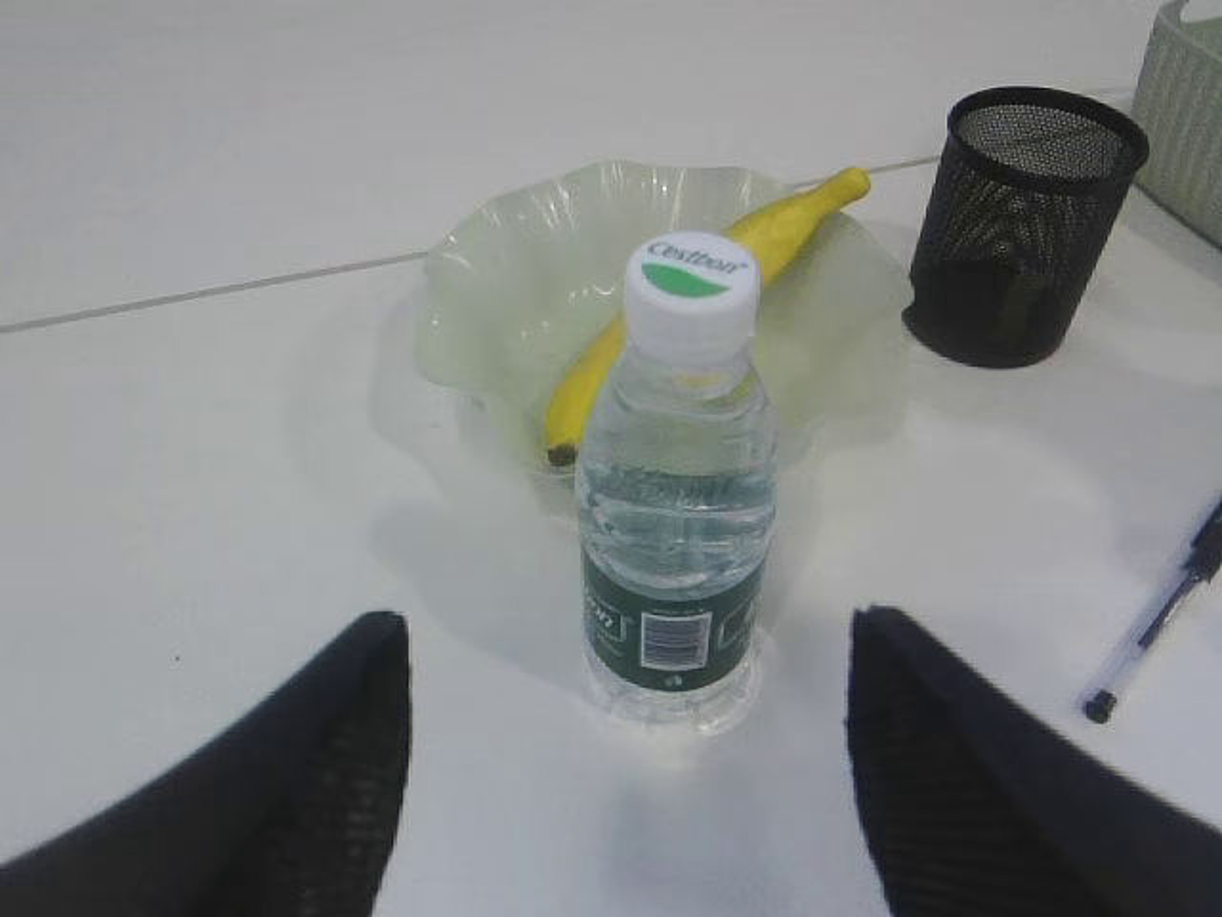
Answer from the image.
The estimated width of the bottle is 55 millimetres.
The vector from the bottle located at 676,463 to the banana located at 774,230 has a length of 226 millimetres.
